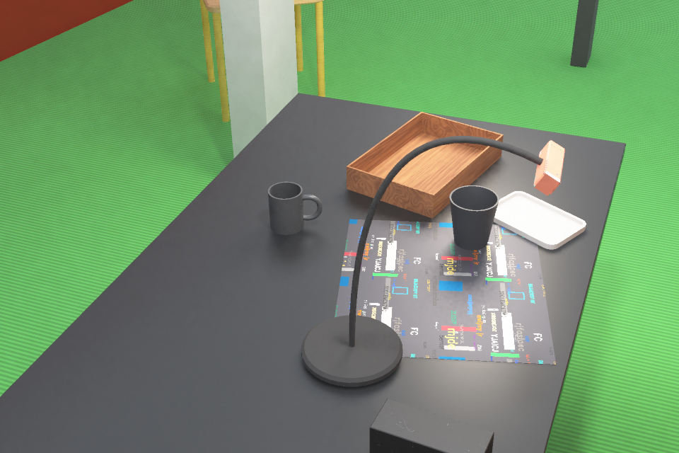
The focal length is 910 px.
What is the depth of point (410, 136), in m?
2.025
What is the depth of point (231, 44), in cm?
279.3
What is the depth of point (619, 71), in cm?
382.1
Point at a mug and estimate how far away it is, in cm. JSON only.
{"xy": [289, 207], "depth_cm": 169.7}
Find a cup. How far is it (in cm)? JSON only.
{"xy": [472, 222], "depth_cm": 163.1}
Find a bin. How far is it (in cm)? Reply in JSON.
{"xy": [424, 165], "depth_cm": 193.5}
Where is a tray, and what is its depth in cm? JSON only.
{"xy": [537, 220], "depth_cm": 175.1}
